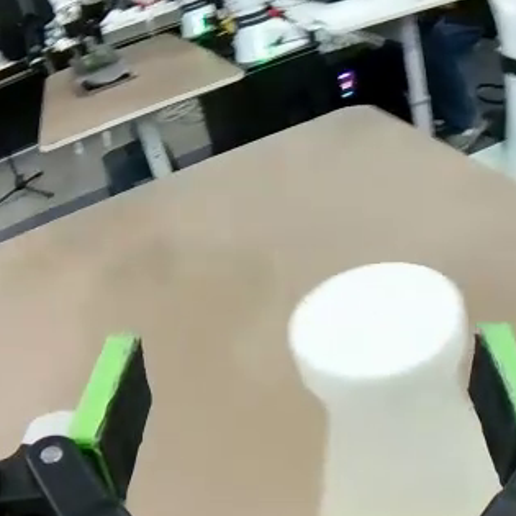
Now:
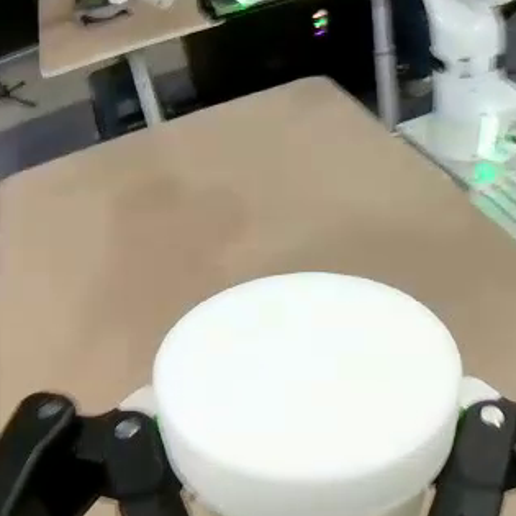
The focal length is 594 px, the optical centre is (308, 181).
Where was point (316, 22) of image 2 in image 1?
[343, 83]
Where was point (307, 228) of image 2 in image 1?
hidden
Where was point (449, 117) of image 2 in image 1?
out of view
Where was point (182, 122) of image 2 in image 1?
[193, 169]
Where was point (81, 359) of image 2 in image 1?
hidden
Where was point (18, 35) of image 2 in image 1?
[35, 123]
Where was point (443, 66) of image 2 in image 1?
out of view
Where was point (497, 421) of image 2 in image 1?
on the gripper
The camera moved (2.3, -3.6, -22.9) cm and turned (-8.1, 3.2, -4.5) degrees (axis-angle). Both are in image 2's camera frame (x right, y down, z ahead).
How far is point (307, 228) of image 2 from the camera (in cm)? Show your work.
Match in image 1: hidden, so can't triangulate
Estimated depth ≈ 69.9 cm
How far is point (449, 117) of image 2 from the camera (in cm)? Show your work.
Match in image 1: out of view, so can't triangulate
Estimated depth ≈ 99.0 cm
